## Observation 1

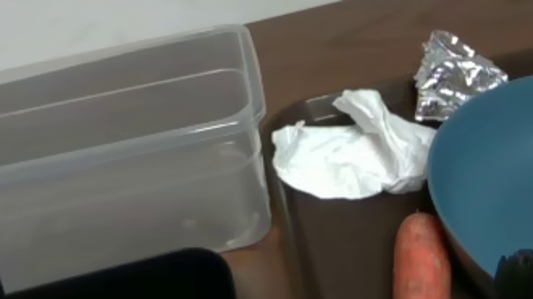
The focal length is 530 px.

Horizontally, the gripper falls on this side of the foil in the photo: left
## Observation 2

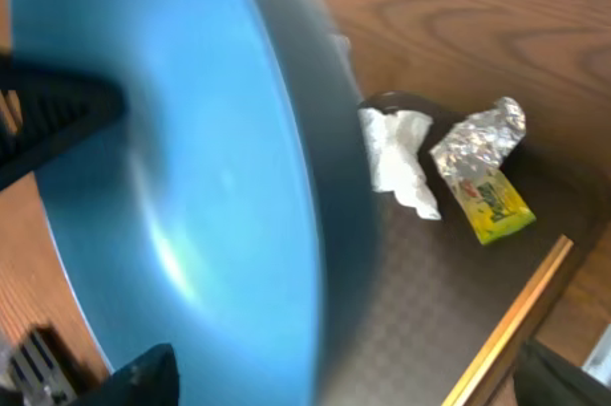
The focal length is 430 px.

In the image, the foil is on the right.
